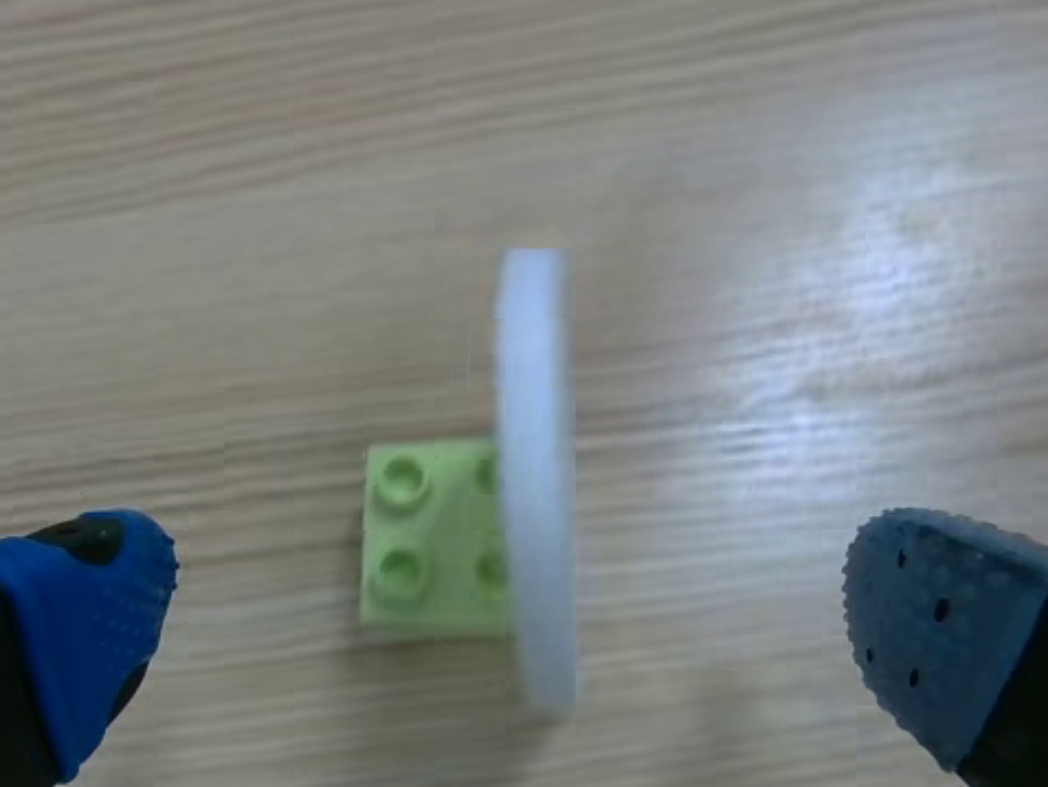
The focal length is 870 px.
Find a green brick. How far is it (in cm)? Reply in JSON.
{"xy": [431, 539], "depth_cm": 16.0}
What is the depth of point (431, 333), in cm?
19.1
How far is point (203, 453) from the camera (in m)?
0.190
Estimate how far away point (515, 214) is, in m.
0.197
